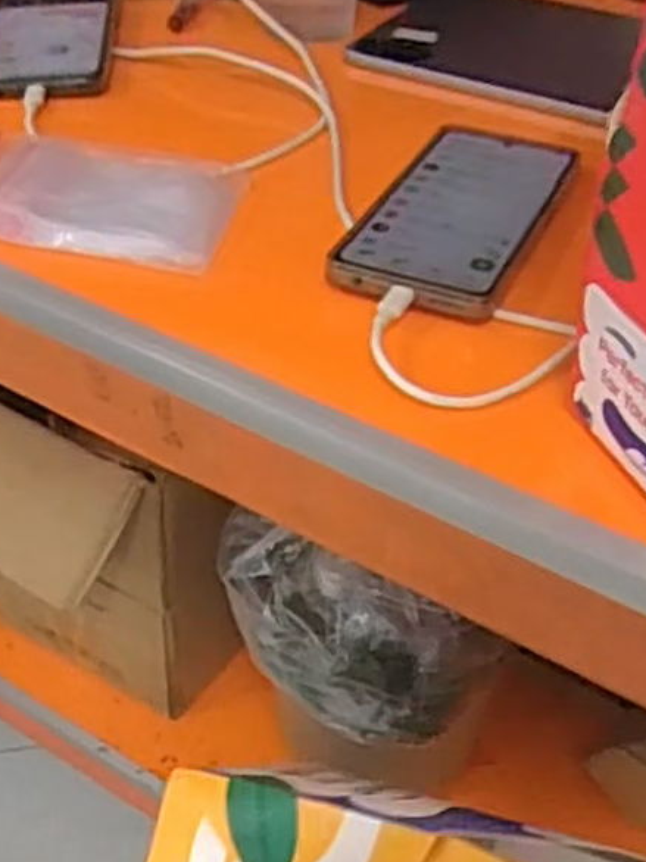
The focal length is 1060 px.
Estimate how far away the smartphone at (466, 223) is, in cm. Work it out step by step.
Edge pixels: (328, 280), (574, 154)
True size across the line of sight ≈ 13.4 cm
Size in pixels = √((574 − 328)² + (280 − 154)²) = 276 px
Depth = focal length × true size ÷ size in pixels = 1060 × 13.4 ÷ 276 = 51.5 cm
